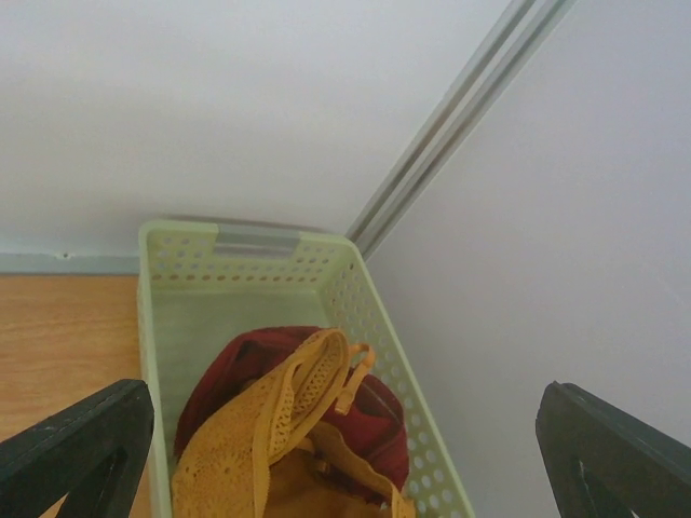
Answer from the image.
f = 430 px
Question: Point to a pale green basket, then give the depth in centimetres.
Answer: (258, 240), 39.3 cm

